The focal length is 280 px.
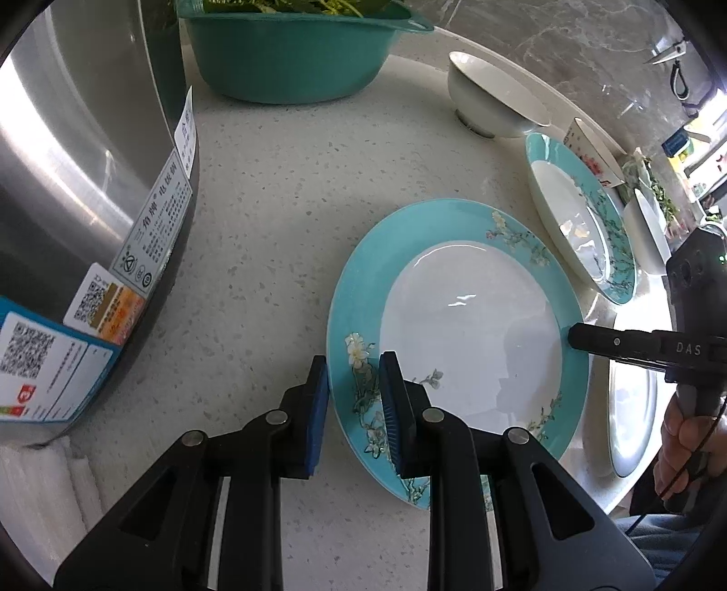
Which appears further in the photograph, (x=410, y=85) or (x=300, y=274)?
(x=410, y=85)

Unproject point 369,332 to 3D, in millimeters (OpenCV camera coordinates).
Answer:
(7, 19, 136)

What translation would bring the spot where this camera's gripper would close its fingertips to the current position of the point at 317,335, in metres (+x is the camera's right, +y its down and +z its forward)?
(-0.019, -0.012, 0.016)

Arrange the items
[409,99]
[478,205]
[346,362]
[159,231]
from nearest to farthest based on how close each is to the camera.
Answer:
[159,231], [346,362], [478,205], [409,99]

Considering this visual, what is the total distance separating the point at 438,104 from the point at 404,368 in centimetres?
29.6

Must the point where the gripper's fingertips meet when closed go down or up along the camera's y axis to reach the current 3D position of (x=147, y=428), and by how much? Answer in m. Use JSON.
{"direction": "down", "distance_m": 0.039}

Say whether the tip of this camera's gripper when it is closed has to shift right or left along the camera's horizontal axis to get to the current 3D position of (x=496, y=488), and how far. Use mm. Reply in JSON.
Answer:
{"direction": "right", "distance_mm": 39}

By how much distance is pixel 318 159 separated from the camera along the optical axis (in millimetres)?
188

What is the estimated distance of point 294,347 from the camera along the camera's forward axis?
0.142 m

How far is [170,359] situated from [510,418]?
19.8cm

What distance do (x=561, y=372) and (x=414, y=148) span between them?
217 mm

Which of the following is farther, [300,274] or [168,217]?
[300,274]

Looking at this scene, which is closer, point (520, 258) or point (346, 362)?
point (346, 362)

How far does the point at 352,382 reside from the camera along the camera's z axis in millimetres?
120

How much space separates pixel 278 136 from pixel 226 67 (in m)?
0.080

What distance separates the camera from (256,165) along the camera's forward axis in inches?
6.86

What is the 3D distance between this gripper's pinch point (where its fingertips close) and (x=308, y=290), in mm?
50

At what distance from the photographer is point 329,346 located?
0.389ft

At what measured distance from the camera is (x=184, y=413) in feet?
0.381

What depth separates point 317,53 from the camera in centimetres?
15.1

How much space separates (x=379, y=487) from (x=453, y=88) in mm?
343

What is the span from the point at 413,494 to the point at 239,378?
0.101 metres

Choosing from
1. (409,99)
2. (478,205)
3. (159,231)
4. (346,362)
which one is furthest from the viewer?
(409,99)

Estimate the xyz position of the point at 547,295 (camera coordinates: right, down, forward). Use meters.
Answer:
(0.148, 0.002, 0.179)

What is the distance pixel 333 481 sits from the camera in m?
0.122

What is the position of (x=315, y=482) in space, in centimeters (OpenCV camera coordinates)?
(-2.1, 9.8, 12.0)

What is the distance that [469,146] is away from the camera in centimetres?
24.5
